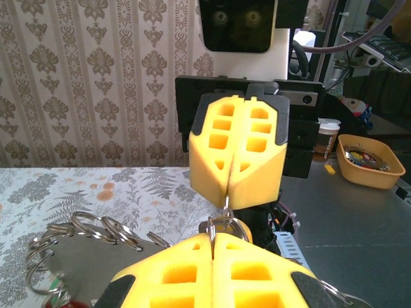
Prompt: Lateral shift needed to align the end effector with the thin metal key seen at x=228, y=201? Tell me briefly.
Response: About 0.3 in right, I think.

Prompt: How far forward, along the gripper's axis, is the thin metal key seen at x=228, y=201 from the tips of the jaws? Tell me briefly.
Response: About 0.9 in, forward only.

